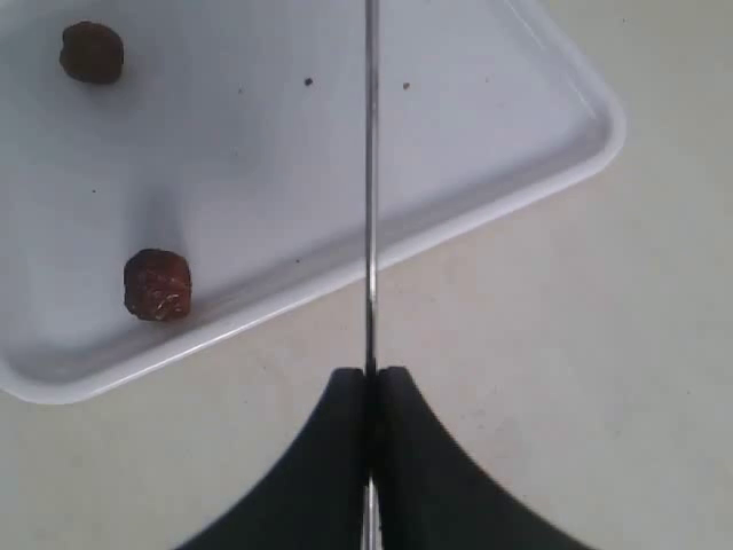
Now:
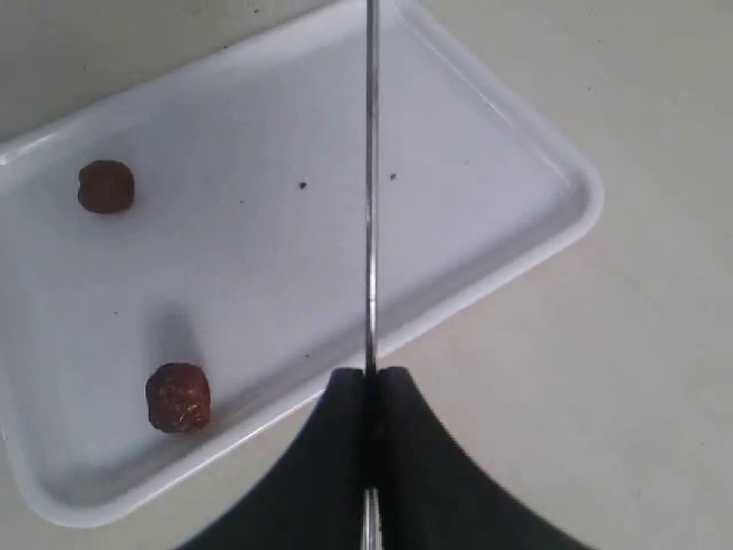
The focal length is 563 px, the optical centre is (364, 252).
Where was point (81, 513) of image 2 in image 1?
[44, 391]
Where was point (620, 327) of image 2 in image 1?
[624, 268]
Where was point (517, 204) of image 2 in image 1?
[535, 130]
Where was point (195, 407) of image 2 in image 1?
[175, 296]
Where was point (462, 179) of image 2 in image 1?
[480, 96]
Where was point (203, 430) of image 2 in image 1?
[181, 320]
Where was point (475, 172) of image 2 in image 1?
[496, 90]
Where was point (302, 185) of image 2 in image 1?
[308, 81]
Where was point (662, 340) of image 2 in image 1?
[664, 286]
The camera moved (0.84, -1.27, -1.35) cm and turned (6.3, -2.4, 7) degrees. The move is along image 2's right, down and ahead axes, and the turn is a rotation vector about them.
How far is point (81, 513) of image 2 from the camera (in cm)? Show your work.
In image 1: (44, 391)
Lens distortion: small
Corrected for the turn = (44, 391) rotated by (-6.3, 2.4, -7) degrees = (86, 492)
Shift in y = 492 - 513 = -21 px
Pixels from centre = 492 - 252 = 240 px
Depth = (focal length * move down - pixels from centre * move ahead) / shift = (563 * (-1.27) - 240 * (-1.35)) / (-21) = (-715.01 - (-324)) / (-21) = -391.01 / (-21) = 18.6 cm
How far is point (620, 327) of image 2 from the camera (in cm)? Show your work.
In image 1: (624, 268)
Lens distortion: small
Corrected for the turn = (624, 268) rotated by (-6.3, 2.4, -7) degrees = (659, 297)
Shift in x = 659 - 620 = 39 px
Pixels from centre = 659 - 364 = 295 px
Depth = (focal length * move right - pixels from centre * move ahead) / shift = (563 * 0.84 - 295 * (-1.35)) / 39 = (472.92 - (-398.25)) / 39 = 871.17 / 39 = 22.3 cm
